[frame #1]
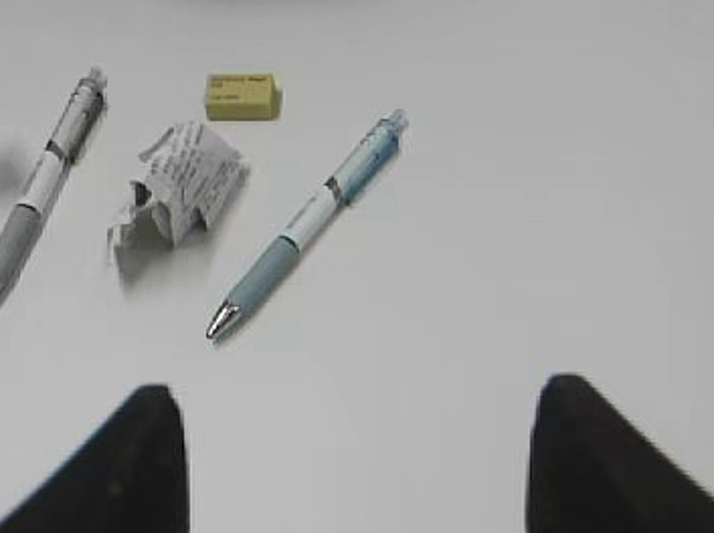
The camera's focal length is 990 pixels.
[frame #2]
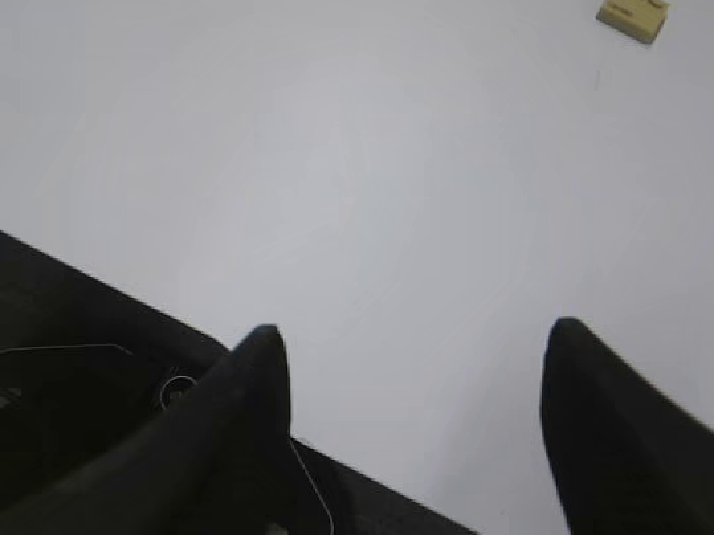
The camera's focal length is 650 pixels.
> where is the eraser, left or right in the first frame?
Left
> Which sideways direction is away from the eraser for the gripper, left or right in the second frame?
Left
